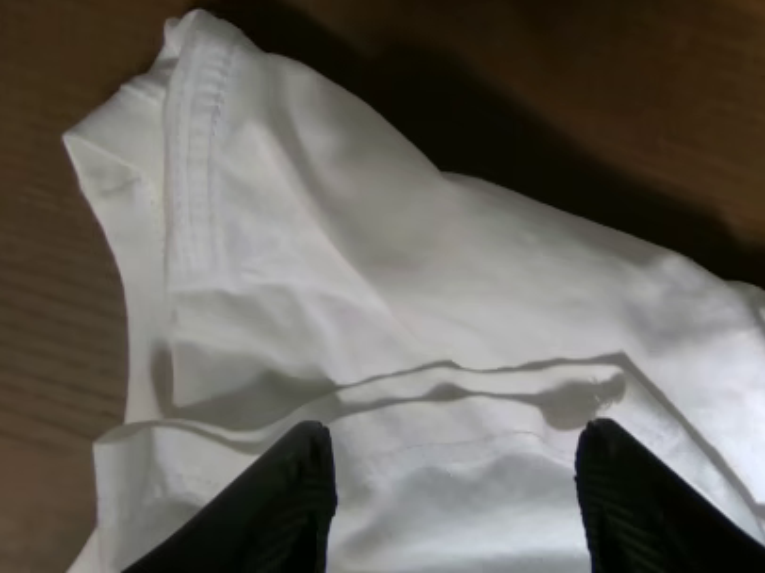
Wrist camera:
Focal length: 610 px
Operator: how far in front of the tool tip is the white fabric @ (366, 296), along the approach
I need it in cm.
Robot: 7.0 cm more.
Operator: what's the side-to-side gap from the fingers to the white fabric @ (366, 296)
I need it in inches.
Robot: Around 0.9 in left.
